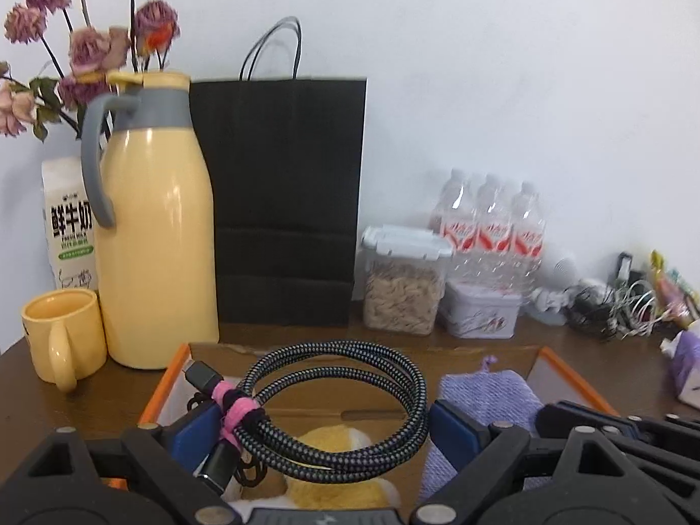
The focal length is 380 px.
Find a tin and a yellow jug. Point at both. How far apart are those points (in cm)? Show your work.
Tin: at (482, 314), depth ≈ 49.7 cm
Yellow jug: at (153, 238), depth ≈ 33.4 cm
Difference across the image ≈ 39.1 cm
Depth difference = 49.7 - 33.4 = 16.3 cm
Distance = sqrt(difference across the image^2 + depth difference^2) = sqrt(39.1^2 + 16.3^2) = 42.4 cm
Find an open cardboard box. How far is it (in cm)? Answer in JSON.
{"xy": [544, 381], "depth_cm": 31.1}
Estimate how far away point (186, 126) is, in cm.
34.2
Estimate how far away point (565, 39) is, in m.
0.448
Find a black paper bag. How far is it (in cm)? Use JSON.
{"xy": [284, 202], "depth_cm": 46.3}
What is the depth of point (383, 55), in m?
0.482
